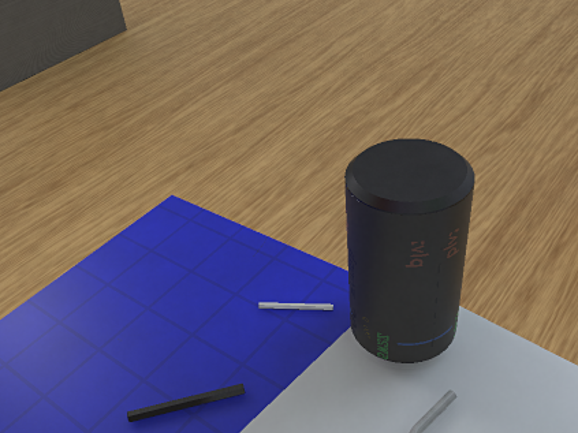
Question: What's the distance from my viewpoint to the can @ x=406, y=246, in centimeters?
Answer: 31.0cm

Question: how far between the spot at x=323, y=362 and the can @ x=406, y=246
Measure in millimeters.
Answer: 108mm

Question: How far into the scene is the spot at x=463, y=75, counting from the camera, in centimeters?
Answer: 252.0cm

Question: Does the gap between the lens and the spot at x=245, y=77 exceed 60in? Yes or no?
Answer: yes

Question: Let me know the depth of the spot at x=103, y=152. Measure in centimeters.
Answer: 231.0cm

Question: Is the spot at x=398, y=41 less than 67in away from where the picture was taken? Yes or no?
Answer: no

